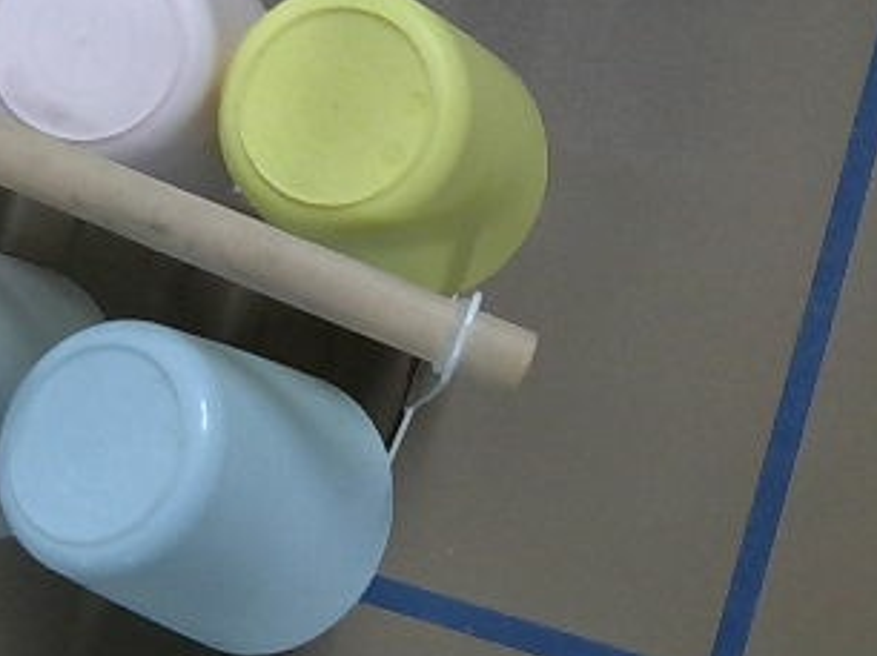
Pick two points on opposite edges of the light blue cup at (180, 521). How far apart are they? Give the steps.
True span ≈ 6.3 cm
Opposite edges: (143, 613), (248, 353)
Span in pixels = √((248 - 143)² + (613 - 353)²) = 280 px
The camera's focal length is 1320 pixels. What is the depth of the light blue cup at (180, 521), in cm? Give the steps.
Depth = focal length × true span / span in pixels = 1320 × 6.3 / 280 = 29.7 cm
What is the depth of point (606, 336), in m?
0.44
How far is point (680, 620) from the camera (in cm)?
42.8
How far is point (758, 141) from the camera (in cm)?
44.6
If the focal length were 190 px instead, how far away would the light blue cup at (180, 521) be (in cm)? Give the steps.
Depth = focal length × true span / span in pixels = 190 × 6.3 / 280 = 4.3 cm
